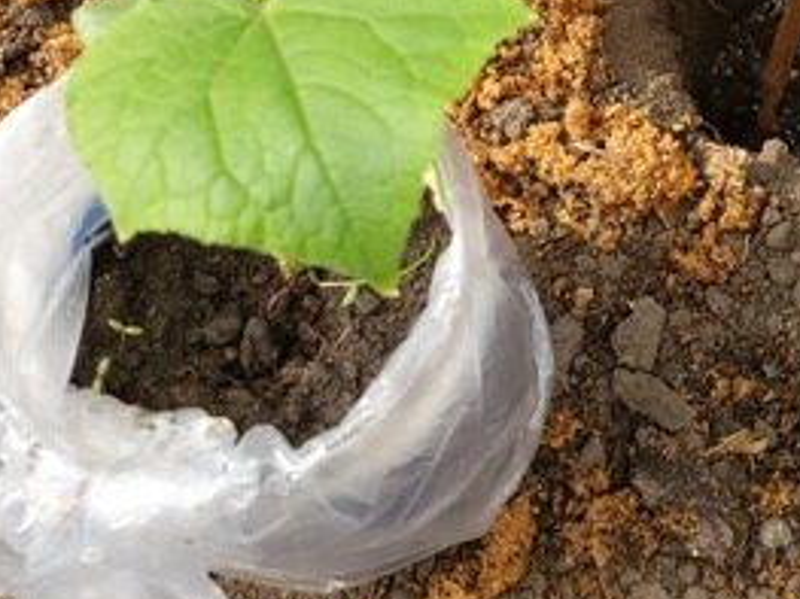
Compute the depth of the spot at pixel column 479, row 357 in camera coordinates. [centimetres] -> 61.7
Is the soil inside plastic bag located at column 241, row 332 farther from the camera than the cucumber seedling located at column 299, row 31? (Y/N) -> Y.
Of the two, the spot at pixel column 162, row 135 and the spot at pixel column 250, row 317, which one is farther back? -> spot at pixel column 250, row 317
Can you tell how far the spot at pixel column 314, row 299 is from the camera, in centimetres? -> 67.6
Based on this photo, what's the distance between the soil inside plastic bag located at column 241, row 332 and the cucumber seedling located at column 299, row 31, in centimetres? -> 14.9
If you stretched a string from the spot at pixel column 162, row 135 straight to the spot at pixel column 479, row 357, how long would it be, in centimetres? -> 11.5
